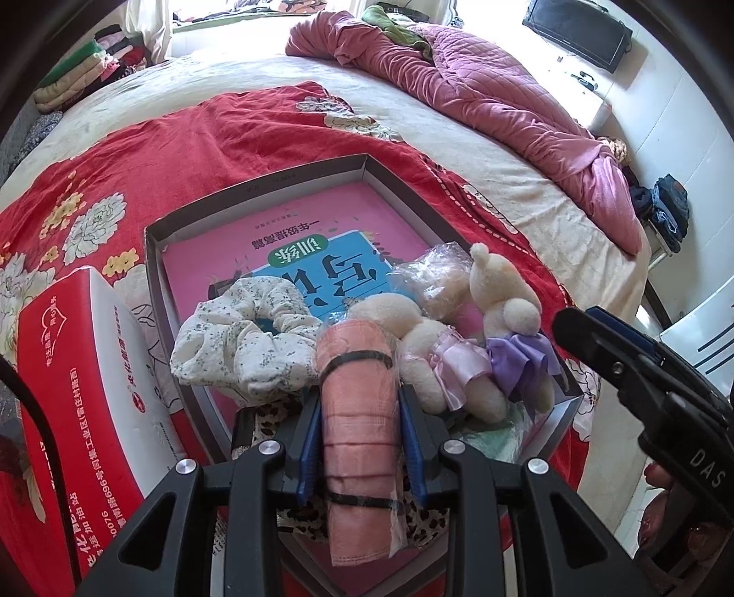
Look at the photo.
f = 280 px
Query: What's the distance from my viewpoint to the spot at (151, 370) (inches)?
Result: 5.6
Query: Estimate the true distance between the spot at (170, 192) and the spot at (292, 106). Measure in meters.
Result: 0.276
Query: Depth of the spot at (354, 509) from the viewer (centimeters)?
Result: 7.5
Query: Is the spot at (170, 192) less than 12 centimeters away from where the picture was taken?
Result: No
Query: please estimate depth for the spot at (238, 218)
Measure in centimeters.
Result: 21.5
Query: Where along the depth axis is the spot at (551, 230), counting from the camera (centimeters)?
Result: 33.0
